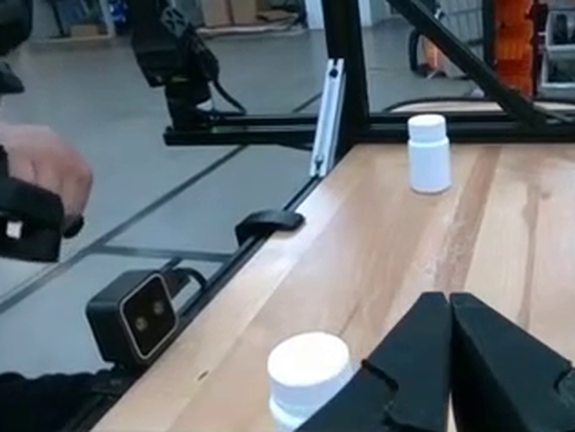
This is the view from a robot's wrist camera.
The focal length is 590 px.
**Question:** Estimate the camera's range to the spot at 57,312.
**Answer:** 2114 mm

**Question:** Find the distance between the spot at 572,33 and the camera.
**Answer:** 2067 mm

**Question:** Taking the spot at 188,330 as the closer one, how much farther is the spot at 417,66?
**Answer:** 4191 mm

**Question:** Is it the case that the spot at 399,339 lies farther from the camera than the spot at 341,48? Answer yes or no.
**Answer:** no

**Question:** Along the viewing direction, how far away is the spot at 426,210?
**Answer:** 530 mm

